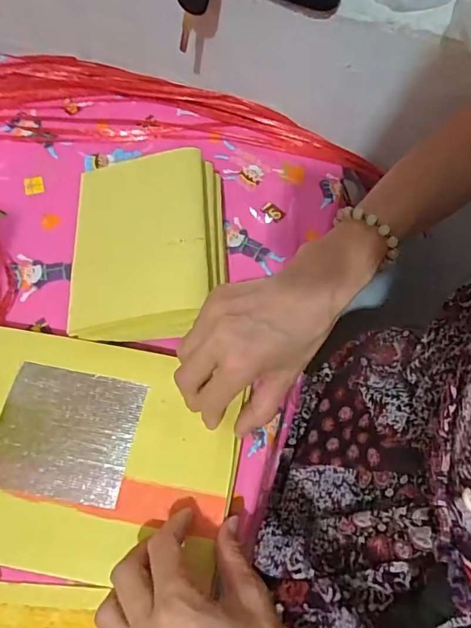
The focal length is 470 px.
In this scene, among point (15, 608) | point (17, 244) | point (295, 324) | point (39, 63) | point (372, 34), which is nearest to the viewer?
point (295, 324)

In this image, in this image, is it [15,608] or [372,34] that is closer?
[15,608]

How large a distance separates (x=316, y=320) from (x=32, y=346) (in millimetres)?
232

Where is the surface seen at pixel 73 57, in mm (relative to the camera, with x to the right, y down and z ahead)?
(-183, -294, 532)

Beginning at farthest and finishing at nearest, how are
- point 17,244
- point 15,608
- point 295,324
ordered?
1. point 17,244
2. point 15,608
3. point 295,324

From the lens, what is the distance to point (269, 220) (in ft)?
1.521

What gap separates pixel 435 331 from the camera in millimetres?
396

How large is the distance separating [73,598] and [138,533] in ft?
0.222

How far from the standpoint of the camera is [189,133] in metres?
0.499

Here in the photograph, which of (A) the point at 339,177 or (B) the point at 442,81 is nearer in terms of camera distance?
(B) the point at 442,81

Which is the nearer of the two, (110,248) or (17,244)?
(110,248)

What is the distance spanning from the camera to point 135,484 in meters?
0.349

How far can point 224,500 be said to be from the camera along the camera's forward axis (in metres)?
0.338

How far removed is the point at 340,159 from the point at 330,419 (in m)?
0.274

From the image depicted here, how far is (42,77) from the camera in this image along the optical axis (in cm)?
52.1

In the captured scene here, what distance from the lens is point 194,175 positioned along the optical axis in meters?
0.403

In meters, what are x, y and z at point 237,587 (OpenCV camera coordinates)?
(0.002, 0.163, 0.290)

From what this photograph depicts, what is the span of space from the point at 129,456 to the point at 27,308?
0.169 meters

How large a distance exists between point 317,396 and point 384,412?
0.350 feet

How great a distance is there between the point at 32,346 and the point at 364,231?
276 mm

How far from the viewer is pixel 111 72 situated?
52.5cm

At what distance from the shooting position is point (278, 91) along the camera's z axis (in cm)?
48.2

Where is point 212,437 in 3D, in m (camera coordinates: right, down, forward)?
(-0.016, 0.091, 0.354)
